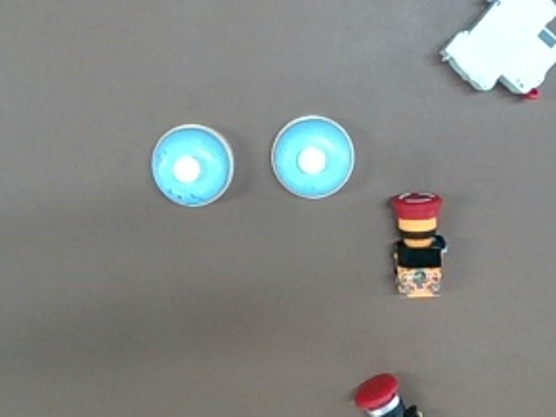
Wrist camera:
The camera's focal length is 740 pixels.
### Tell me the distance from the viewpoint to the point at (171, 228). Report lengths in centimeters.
60.0 cm

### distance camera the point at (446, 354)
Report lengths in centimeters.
59.7 cm

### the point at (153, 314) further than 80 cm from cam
No

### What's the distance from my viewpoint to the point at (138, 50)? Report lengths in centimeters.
58.0 cm

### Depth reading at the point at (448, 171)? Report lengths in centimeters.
57.3 cm

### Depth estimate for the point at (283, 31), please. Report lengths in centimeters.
56.8 cm

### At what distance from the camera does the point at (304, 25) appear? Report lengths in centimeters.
56.6 cm

